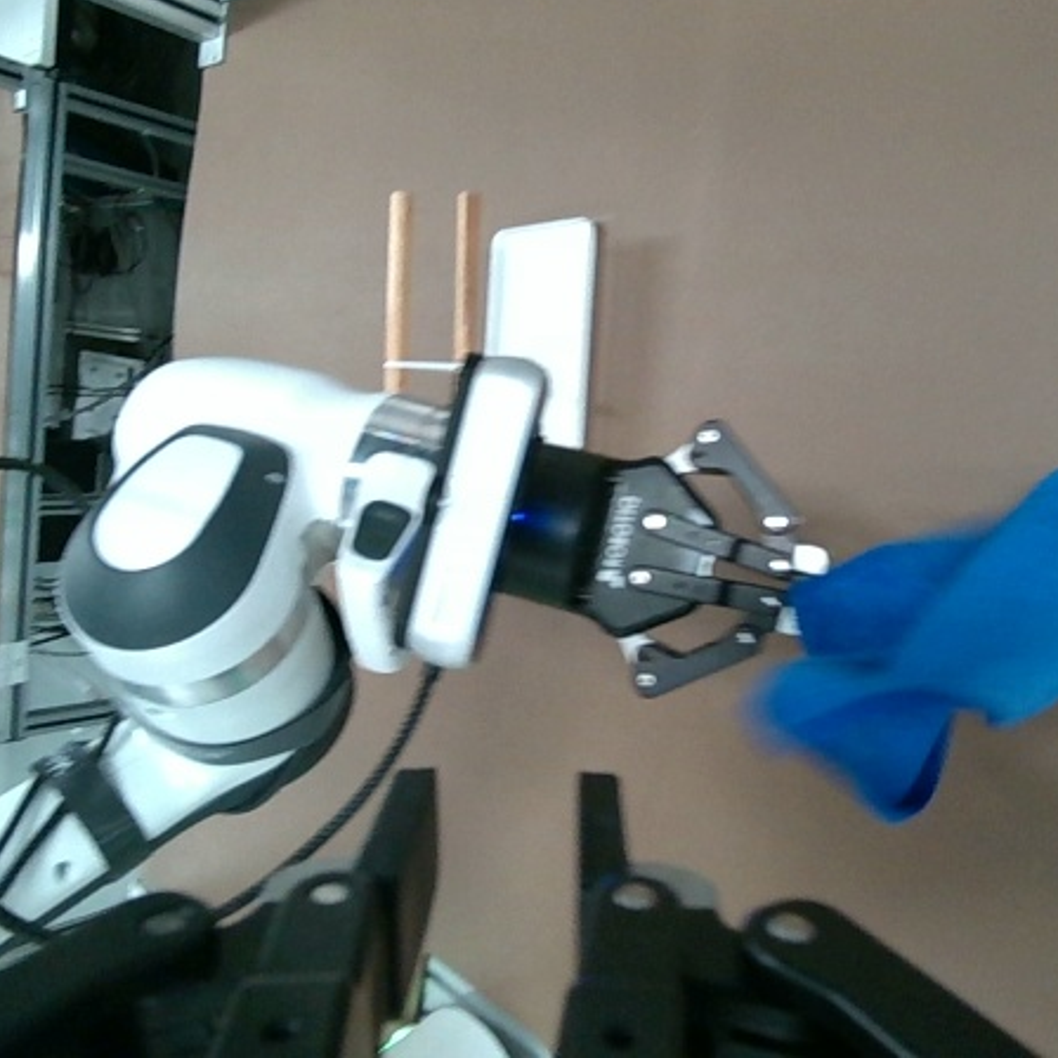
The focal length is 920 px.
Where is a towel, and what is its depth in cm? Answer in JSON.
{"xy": [988, 634], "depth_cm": 39.1}
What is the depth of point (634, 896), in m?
0.12
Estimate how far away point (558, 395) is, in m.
0.72
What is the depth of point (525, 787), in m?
0.76
